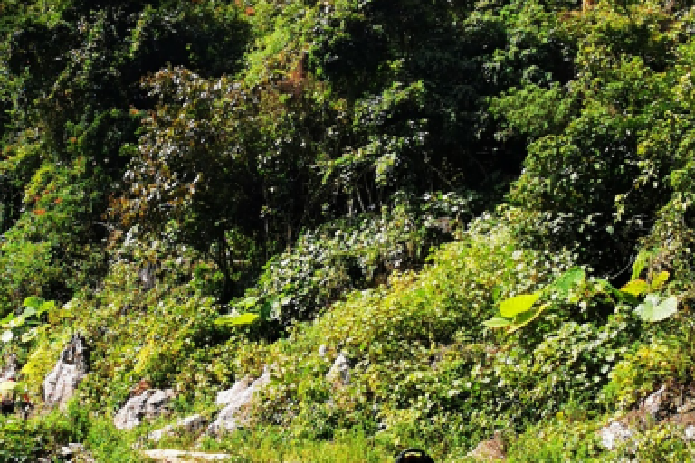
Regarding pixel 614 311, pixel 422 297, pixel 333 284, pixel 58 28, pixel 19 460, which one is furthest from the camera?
pixel 58 28

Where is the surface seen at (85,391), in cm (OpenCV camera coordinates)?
(-447, 271, 1517)

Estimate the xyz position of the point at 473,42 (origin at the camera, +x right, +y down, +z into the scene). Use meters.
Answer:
(2.38, -3.64, 17.17)

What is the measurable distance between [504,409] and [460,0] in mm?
10497

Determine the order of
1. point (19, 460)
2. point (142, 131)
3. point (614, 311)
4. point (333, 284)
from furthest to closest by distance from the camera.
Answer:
point (142, 131)
point (333, 284)
point (614, 311)
point (19, 460)

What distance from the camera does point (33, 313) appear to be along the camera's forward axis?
20.3 metres

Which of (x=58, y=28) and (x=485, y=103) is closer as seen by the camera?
(x=485, y=103)

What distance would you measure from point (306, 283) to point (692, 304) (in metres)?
6.62

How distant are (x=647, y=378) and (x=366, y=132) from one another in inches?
323

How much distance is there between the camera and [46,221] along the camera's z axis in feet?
72.9

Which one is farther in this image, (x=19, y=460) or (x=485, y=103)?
(x=485, y=103)

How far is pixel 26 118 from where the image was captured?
79.1ft

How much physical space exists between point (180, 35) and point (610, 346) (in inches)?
595

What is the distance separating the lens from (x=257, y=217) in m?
17.3

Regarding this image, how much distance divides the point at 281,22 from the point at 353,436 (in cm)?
1381

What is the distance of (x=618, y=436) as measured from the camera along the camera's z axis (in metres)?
8.42

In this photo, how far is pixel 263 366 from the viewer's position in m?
13.4

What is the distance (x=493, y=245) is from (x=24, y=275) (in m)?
13.5

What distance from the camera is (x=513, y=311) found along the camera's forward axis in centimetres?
1098

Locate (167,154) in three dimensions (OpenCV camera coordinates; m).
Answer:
(-3.35, -1.43, 16.30)

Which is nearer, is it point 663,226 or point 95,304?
point 663,226

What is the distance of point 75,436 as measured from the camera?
34.3ft

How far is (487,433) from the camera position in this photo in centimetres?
997
